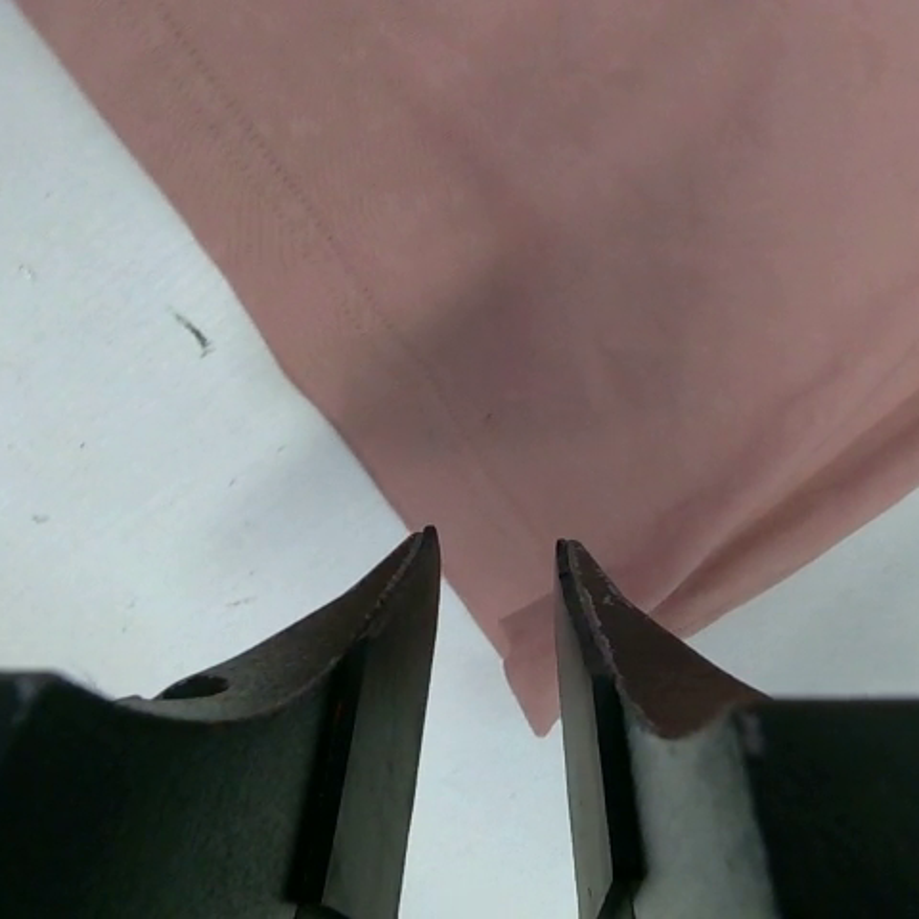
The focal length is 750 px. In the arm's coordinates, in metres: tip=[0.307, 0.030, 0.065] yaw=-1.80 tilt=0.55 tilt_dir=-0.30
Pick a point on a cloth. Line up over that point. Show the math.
Cloth: pixel (663, 282)
Going straight down, the gripper lands at: (497, 462)
Gap right in the image ~ 0.041 m
Gap up in the image ~ 0.047 m
Image right, in the arm's axes = (cos(yaw), sin(yaw)) = (cos(-1.80), sin(-1.80)) = (-0.227, -0.974)
Image up, in the arm's axes = (-sin(yaw), cos(yaw)) = (0.974, -0.227)
Move = gap right * image right + gap up * image up = 0.041 * (-0.227, -0.974) + 0.047 * (0.974, -0.227) = (0.036, -0.051) m
Goal = tip + move = (0.307, 0.030) + (0.036, -0.051) = (0.343, -0.021) m
Distance to move = sqrt(0.036**2 + (-0.051)**2) = 0.062 m
Already lined up (within 0.02 m)? 0.062 >= 0.02, so no
